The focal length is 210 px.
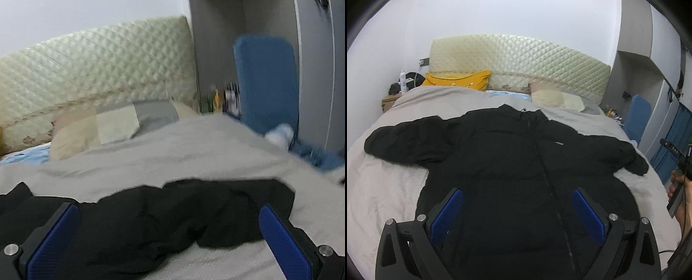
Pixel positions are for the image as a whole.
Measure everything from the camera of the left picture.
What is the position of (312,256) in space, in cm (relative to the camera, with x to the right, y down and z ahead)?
(5.6, 4.6, 6.2)

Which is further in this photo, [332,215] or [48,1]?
[48,1]

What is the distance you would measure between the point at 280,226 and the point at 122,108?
0.887 meters

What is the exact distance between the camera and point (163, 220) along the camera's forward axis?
1.085 ft

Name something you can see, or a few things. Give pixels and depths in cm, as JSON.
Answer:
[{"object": "blue panel", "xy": [266, 80], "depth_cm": 81.7}]

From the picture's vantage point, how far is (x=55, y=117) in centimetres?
99.6

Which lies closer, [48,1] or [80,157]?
[80,157]

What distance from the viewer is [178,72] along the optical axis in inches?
44.06

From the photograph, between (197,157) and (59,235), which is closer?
(59,235)

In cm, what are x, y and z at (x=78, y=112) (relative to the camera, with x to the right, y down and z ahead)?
(-45.0, -13.2, 95.8)

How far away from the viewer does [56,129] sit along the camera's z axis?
92.1cm

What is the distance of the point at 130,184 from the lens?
0.531 metres

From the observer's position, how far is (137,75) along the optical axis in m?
1.055

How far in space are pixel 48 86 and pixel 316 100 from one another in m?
1.435

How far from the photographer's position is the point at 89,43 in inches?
36.92

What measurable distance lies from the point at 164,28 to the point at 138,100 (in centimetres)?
41.5

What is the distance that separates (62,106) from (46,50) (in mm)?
314

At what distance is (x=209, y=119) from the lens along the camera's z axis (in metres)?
0.808
